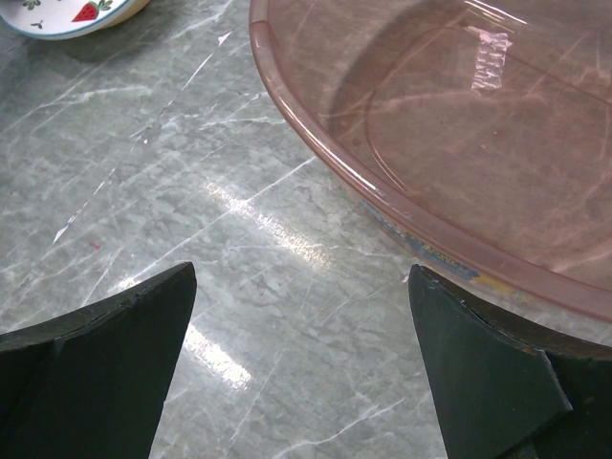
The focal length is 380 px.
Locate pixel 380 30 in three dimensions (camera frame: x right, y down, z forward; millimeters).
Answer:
(77, -227, 430)

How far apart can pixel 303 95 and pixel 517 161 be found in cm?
23.2

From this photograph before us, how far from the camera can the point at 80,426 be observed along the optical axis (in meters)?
0.08

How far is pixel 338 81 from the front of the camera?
41.8cm

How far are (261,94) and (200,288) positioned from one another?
227 millimetres

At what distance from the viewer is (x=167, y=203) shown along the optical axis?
0.41 meters

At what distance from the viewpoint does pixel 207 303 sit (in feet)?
1.19

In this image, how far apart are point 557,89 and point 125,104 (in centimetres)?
48.4

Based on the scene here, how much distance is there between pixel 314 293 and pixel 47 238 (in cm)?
31.1

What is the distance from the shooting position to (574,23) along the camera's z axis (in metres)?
0.39

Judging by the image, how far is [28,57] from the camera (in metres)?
0.52

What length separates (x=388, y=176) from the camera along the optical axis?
0.37 m

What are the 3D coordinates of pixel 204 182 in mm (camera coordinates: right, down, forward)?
(-118, -49, 406)

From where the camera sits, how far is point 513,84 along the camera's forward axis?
0.38 m

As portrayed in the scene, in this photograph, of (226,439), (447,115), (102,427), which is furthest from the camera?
(447,115)

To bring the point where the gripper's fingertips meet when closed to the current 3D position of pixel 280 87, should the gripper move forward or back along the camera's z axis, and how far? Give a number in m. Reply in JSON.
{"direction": "forward", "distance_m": 0.084}

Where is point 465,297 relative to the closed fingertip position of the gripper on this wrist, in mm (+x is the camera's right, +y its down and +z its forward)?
(49, 2, -42)

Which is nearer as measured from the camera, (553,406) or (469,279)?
(553,406)

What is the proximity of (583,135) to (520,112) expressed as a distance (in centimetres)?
6.0

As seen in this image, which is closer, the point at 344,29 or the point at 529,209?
the point at 529,209

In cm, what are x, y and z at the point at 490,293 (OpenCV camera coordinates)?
(15.3, 5.7, 32.3)

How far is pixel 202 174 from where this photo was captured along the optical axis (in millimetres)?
409

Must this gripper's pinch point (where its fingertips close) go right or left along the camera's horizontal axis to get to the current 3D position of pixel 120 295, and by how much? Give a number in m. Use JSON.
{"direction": "left", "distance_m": 0.050}

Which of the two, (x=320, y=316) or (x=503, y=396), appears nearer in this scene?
(x=503, y=396)

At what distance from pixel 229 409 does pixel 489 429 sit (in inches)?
11.60

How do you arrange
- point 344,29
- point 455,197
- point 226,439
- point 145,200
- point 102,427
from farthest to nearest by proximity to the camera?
point 344,29 → point 145,200 → point 455,197 → point 226,439 → point 102,427

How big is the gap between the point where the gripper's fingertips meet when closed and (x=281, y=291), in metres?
0.21
